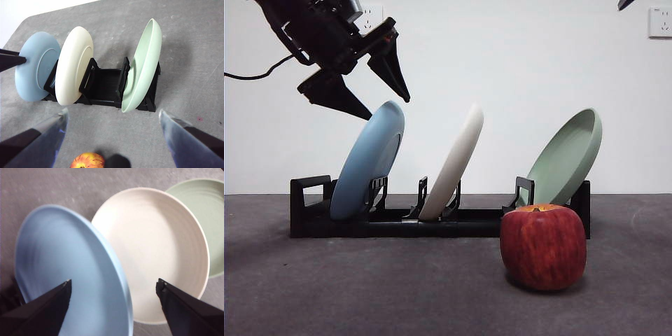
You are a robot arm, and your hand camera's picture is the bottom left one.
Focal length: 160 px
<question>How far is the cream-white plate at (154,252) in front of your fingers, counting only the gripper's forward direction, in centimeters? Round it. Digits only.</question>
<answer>11</answer>
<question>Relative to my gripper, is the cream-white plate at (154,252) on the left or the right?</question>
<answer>right</answer>
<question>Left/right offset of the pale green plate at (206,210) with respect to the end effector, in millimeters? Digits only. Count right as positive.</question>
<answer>189</answer>
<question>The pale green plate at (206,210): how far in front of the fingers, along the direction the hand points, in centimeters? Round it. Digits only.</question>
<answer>22</answer>
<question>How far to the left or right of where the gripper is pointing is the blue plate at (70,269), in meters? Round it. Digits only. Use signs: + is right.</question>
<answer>-0.05</answer>
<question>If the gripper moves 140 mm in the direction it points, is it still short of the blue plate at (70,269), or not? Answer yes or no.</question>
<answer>no</answer>
